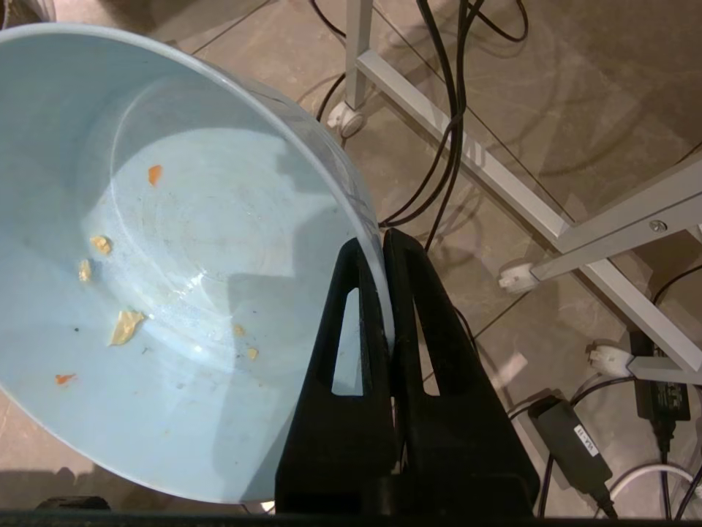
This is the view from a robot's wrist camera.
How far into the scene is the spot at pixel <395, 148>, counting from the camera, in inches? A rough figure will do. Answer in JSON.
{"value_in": 27}

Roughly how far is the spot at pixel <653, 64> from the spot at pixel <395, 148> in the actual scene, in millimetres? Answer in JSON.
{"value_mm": 426}

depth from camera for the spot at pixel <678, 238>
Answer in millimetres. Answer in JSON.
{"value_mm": 685}

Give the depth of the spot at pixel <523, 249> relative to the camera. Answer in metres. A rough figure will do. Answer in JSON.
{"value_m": 0.67}

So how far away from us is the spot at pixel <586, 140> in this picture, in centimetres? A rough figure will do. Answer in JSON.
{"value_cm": 70}

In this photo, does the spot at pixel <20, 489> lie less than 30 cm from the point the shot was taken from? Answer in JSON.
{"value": false}

